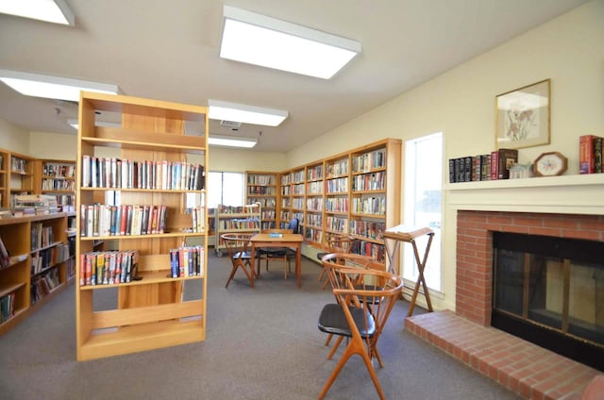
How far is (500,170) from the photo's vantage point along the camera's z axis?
239 centimetres

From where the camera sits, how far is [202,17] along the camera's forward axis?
2.23m

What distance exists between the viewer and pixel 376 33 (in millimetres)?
2406

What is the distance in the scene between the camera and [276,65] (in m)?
2.68

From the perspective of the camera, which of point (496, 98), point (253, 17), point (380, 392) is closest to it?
point (380, 392)

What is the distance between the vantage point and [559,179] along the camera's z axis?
198 centimetres

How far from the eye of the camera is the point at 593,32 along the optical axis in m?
1.99

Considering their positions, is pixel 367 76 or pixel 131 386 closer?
pixel 131 386

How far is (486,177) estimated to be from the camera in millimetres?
2518

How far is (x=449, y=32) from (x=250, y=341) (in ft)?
11.1

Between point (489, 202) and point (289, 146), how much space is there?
5.61 meters

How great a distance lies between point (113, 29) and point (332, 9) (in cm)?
194

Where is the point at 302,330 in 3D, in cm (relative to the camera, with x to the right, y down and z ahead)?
(0, 136, 279)

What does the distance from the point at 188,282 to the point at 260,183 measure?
407cm

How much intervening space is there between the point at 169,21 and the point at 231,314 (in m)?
3.02

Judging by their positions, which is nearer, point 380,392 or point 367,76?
point 380,392

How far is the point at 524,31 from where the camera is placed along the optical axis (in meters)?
2.36

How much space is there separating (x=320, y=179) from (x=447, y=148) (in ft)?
9.87

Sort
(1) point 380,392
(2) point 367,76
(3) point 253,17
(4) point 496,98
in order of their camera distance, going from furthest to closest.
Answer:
1. (2) point 367,76
2. (4) point 496,98
3. (3) point 253,17
4. (1) point 380,392

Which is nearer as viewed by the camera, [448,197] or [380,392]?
[380,392]

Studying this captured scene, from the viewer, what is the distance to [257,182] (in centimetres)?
793

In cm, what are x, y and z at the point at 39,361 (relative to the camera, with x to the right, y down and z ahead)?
(-215, 133, 220)

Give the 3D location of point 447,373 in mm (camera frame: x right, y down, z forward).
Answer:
(1142, 1356, 2100)
